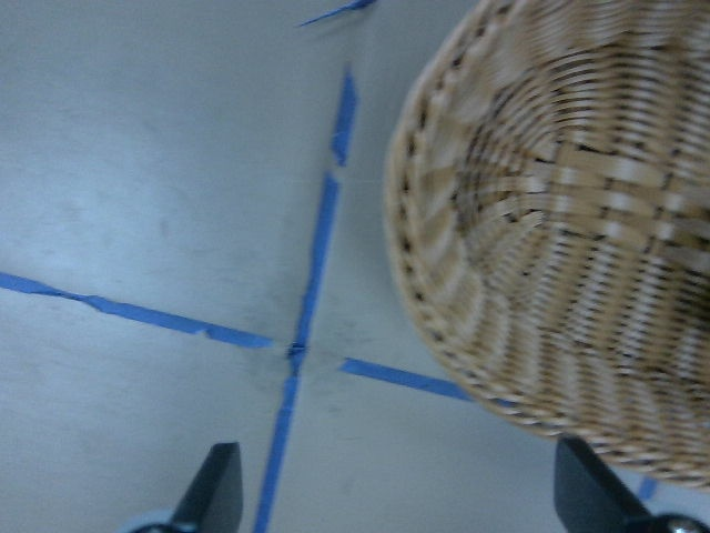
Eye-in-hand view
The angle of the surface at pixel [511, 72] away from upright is 24 deg.
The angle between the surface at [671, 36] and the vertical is 33 deg.
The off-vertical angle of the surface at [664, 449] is 34 deg.
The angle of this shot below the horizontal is 76 deg.
